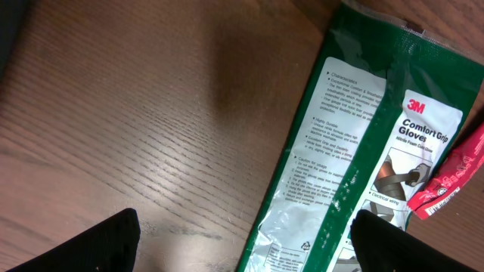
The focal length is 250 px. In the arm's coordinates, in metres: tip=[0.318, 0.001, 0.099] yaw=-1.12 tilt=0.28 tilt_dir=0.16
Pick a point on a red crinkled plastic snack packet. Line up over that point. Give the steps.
Red crinkled plastic snack packet: pixel (463, 163)
Spot straight below the gripper: (232, 152)
Error right in the picture ≈ 0.191 m
Error up in the picture ≈ -0.008 m
Picture right, in the arm's axes = (cos(yaw), sin(yaw)) = (cos(-1.12), sin(-1.12)) = (0.436, -0.900)
Picture up, in the arm's axes = (-sin(yaw), cos(yaw)) = (0.900, 0.436)
Move = error right × picture right + error up × picture up = 0.191 × (0.436, -0.900) + (-0.008) × (0.900, 0.436) = (0.076, -0.175) m
Goal = tip + move = (0.318, 0.001) + (0.076, -0.175) = (0.394, -0.174) m
Distance to move = √(0.076² + (-0.175)²) = 0.191 m
Lined up to begin with (within 0.02 m)? 0.191 ≥ 0.02, so no
